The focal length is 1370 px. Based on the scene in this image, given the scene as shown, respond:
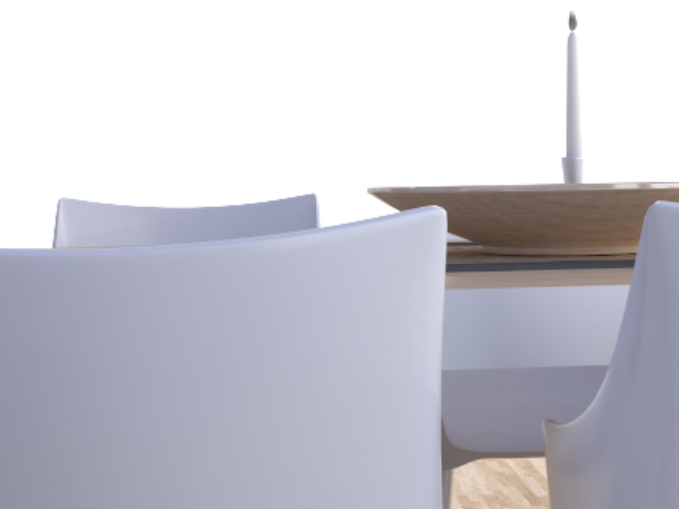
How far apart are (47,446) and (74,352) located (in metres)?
0.06

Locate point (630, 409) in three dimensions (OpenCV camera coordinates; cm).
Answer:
(20, 11, 96)

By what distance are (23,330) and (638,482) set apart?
0.43m

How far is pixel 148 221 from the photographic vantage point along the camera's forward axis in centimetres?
240

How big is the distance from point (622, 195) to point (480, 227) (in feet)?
0.60

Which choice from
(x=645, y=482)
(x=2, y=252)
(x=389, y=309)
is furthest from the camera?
(x=645, y=482)

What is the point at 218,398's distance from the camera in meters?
0.85

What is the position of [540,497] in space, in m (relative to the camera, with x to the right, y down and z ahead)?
(0.51, 0.62, 3.49)

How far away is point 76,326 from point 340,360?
0.54 feet

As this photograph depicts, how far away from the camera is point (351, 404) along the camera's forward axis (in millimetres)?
882

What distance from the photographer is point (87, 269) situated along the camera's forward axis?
0.82 m

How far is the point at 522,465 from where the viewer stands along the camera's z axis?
3.89m

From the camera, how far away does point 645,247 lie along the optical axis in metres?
0.91

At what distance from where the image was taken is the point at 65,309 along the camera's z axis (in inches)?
32.4

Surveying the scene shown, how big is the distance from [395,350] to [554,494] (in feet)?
1.26

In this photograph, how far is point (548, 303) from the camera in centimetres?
114

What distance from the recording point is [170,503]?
2.82ft

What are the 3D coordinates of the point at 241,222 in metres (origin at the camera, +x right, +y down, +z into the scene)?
(-0.17, -0.06, 2.40)

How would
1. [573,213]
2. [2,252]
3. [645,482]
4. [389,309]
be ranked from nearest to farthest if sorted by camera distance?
[2,252] < [389,309] < [645,482] < [573,213]

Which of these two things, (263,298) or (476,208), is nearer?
(263,298)

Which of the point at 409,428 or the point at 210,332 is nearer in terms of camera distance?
the point at 210,332

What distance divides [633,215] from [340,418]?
667 mm

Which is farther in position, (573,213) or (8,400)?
(573,213)
